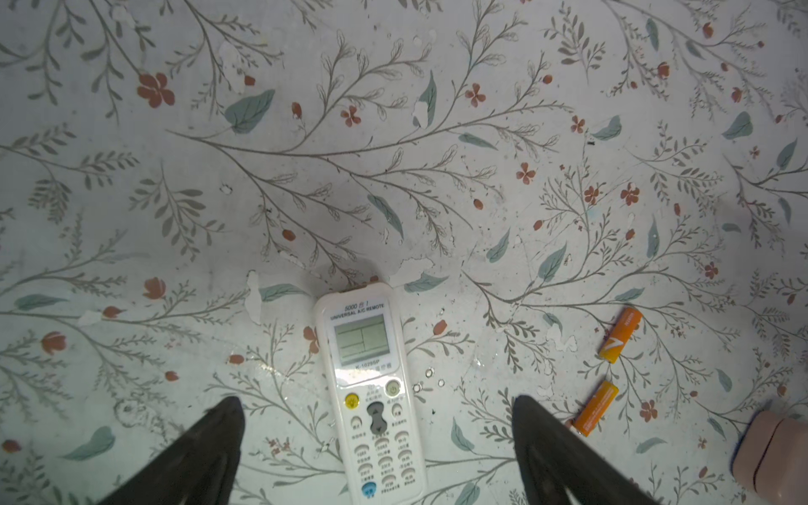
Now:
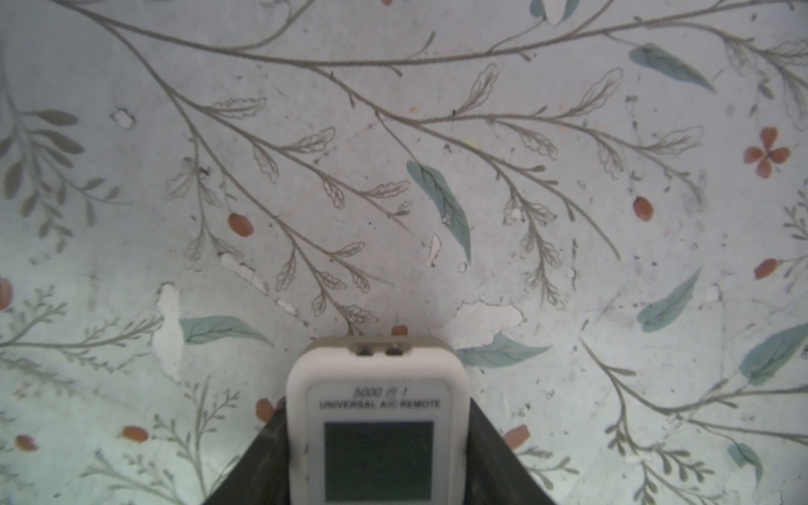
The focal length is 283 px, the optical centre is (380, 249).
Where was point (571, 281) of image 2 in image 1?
[452, 242]
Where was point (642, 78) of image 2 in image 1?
[466, 148]
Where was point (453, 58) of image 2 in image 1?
[382, 147]
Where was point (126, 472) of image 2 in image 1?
[231, 384]
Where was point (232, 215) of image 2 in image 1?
[284, 230]
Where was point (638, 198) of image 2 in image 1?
[475, 200]
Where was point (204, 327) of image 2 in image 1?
[273, 291]
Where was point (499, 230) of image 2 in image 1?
[415, 222]
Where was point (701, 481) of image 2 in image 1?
[534, 336]
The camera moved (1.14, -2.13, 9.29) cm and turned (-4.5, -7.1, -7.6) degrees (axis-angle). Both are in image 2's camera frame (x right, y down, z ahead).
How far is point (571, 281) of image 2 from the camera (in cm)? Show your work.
Match in image 1: (452, 242)
Lens distortion: small
With the camera's turn undone = (452, 242) rotated by (4.5, 7.1, 7.6) degrees = (493, 231)
Parallax in x = 493 − 571 = -78 px
Pixels from centre = 493 − 380 = 113 px
Depth = (focal length × move right − pixels from centre × move ahead) ÷ parallax = (283 × 1.14 − 113 × 9.29) ÷ (-78) = (322.62 − 1049.77) ÷ (-78) = -727.15 ÷ (-78) = 9.3 cm
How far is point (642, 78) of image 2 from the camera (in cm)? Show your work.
Match in image 1: (466, 148)
Lens distortion: small, but non-square pixels can throw off triangulation
Estimated depth ≈ 8.6 cm
